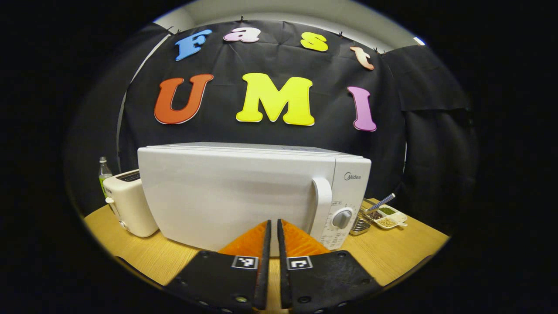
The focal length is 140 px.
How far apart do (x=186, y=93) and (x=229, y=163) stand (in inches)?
24.00

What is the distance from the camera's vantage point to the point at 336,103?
58.8 centimetres

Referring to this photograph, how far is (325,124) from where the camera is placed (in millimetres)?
585

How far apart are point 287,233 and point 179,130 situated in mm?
622

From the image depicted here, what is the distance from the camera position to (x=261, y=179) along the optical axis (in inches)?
6.52

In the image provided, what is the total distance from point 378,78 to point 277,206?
106.7 centimetres

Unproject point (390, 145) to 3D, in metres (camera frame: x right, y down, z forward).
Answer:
(0.699, -0.099, 0.648)

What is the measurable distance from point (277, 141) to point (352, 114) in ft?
1.35

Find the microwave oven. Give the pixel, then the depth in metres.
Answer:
(244,193), 0.167 metres

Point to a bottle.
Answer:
(103, 172)

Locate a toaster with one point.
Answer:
[129,203]

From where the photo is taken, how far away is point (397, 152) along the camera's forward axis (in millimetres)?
657

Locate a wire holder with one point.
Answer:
(361, 222)

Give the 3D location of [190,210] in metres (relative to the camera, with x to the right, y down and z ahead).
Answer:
(-0.129, 0.087, 0.165)

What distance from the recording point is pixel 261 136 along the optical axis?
0.56 m

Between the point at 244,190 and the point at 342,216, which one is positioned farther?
the point at 342,216

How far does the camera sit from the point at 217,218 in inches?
6.68

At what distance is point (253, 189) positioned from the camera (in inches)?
6.56

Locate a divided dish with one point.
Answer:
(390,216)

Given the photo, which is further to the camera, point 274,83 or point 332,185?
point 274,83

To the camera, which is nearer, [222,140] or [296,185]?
[296,185]

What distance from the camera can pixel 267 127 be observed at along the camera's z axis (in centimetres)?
55.8
